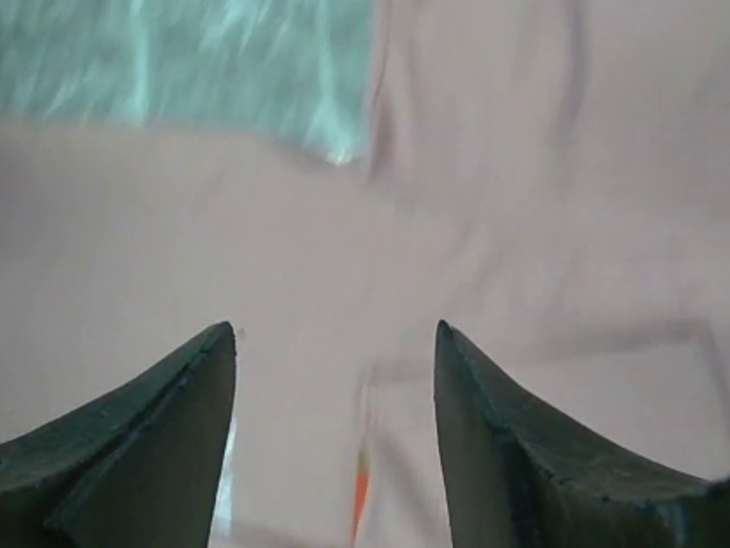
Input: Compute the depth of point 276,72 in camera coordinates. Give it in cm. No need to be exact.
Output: Estimated at 35 centimeters.
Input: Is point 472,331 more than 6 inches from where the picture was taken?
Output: Yes.
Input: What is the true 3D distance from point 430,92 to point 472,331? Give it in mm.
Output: approx 117 millimeters
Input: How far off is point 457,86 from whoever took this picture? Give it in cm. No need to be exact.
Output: Approximately 33 centimeters.
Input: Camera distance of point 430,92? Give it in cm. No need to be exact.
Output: Around 33 centimeters.
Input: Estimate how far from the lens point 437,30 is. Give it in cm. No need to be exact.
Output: The depth is 33 centimeters.
